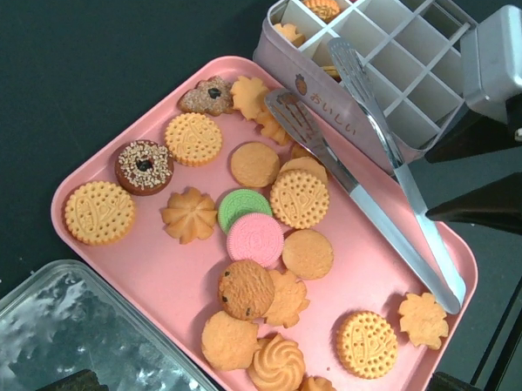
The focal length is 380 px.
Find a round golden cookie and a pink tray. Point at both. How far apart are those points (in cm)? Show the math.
Round golden cookie: at (99, 205), depth ≈ 27.5 cm
Pink tray: at (161, 273), depth ≈ 27.9 cm
Gap in the image plane ≈ 6.6 cm
Depth gap = 27.9 - 27.5 = 0.4 cm
Straight-line distance = √(gap in the image plane² + depth gap²) = √(6.6² + 0.4²) = 6.6 cm
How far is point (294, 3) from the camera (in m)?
0.34
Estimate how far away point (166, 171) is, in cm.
29.0
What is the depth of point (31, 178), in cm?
28.4
